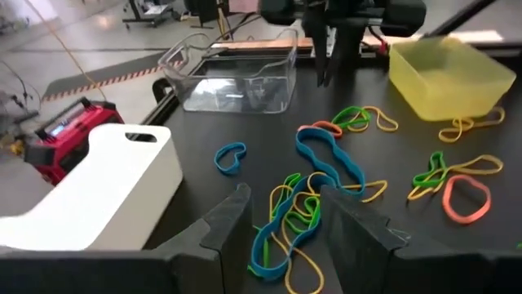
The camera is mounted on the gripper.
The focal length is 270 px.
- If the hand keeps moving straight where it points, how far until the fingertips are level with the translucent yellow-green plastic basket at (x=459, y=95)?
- It's 0.306 m.
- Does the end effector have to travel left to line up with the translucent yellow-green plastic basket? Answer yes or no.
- No.
